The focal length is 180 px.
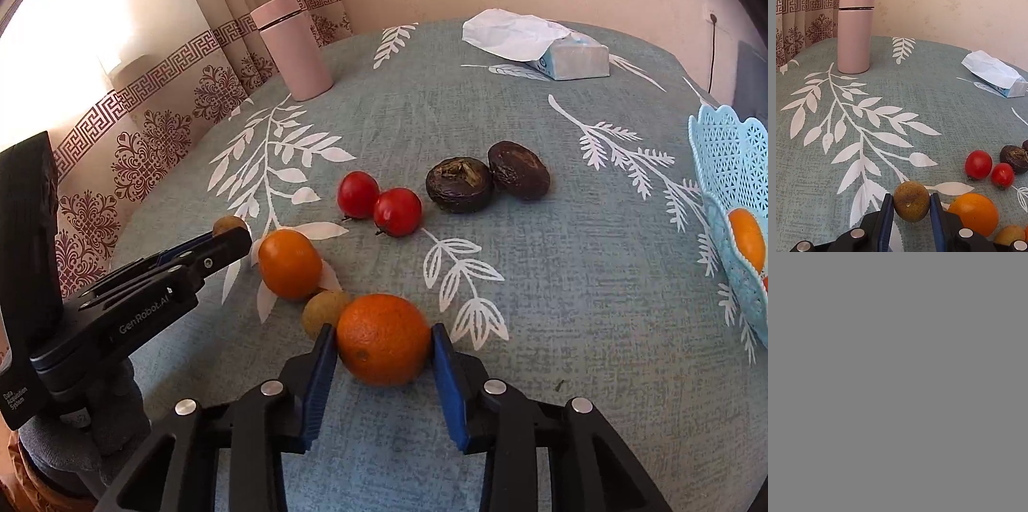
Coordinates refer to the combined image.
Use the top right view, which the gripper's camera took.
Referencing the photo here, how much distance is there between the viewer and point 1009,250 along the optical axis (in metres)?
0.06

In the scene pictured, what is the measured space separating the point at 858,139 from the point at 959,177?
0.11 meters

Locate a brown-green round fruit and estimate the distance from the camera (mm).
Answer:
(911,205), 103 mm

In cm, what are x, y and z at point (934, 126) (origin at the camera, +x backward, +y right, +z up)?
(-22.7, 4.2, 0.0)

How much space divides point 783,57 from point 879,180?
440mm

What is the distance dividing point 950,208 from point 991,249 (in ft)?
0.21

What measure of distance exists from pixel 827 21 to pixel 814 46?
243 mm

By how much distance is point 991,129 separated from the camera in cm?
24.4

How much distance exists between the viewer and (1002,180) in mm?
152

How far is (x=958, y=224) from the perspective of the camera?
0.08 m

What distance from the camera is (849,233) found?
2.84 inches

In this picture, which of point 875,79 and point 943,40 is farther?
point 943,40

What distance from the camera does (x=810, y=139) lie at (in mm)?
181

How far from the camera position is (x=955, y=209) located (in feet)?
0.38

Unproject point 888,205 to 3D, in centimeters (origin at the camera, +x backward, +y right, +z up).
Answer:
(-10.2, -0.9, -4.7)

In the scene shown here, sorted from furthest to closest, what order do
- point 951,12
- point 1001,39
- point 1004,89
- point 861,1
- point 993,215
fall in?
point 1001,39 > point 951,12 > point 1004,89 > point 861,1 > point 993,215

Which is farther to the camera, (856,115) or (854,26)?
(854,26)

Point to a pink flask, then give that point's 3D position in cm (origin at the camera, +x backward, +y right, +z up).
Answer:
(854, 32), at (-28.0, -8.2, 16.7)

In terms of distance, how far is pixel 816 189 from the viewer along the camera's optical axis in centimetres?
13.7
